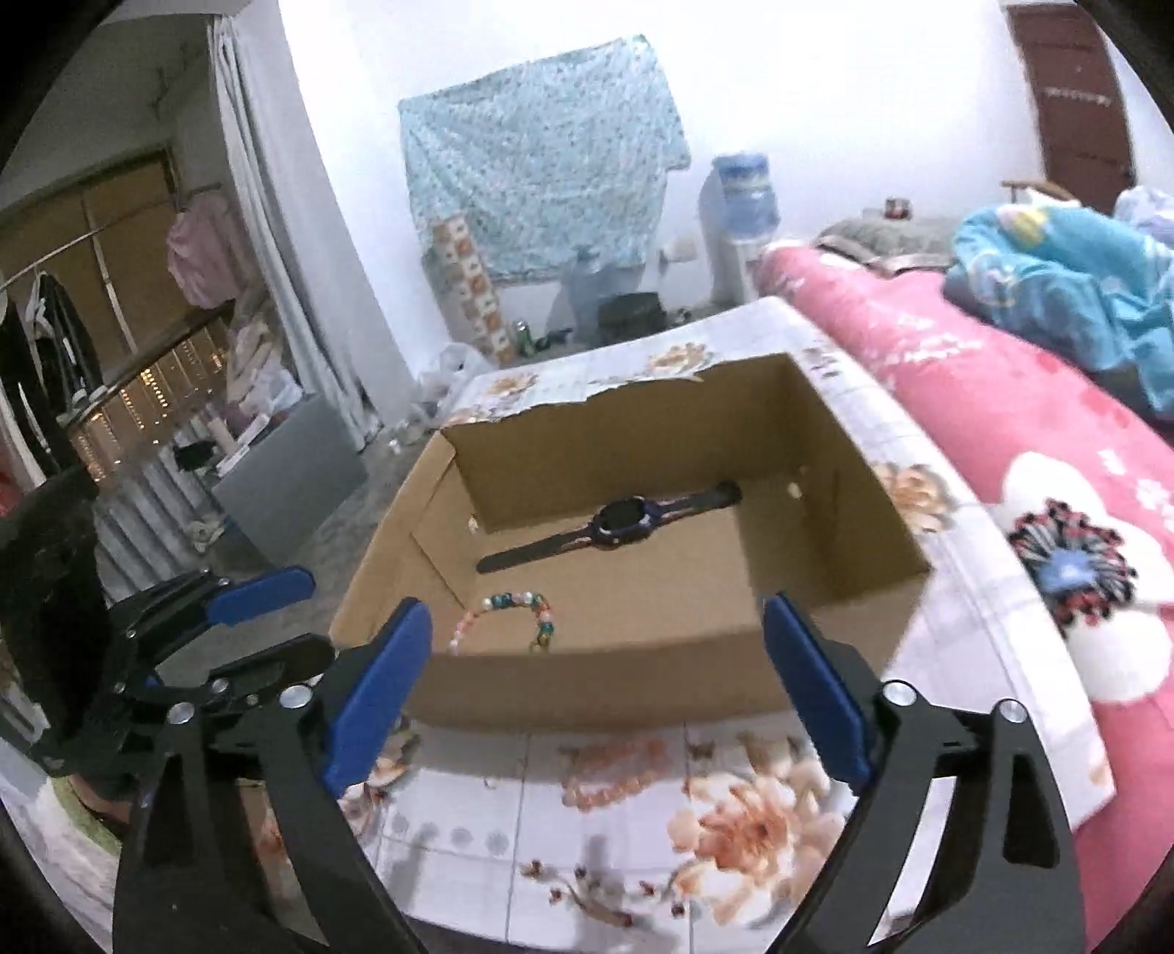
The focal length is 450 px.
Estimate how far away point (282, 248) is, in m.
1.275
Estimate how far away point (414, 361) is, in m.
1.768
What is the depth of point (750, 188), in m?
1.492
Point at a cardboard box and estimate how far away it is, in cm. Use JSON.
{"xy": [711, 577], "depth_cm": 30.6}
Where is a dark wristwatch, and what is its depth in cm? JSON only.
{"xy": [625, 521], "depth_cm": 35.4}
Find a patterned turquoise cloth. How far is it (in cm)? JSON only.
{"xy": [556, 153], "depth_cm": 159.5}
